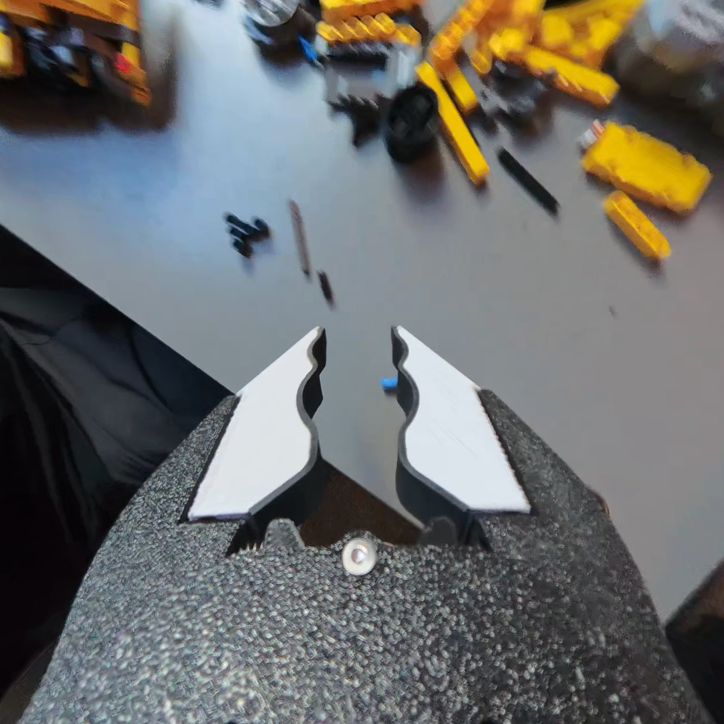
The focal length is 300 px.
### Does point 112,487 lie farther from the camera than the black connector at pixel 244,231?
Yes

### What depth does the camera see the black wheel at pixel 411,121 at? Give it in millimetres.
163 millimetres

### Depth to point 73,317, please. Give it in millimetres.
324 millimetres

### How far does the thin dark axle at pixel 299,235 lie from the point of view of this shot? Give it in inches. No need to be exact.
7 inches

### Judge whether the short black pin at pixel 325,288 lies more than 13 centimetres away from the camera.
Yes

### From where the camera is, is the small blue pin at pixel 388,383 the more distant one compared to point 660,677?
Yes

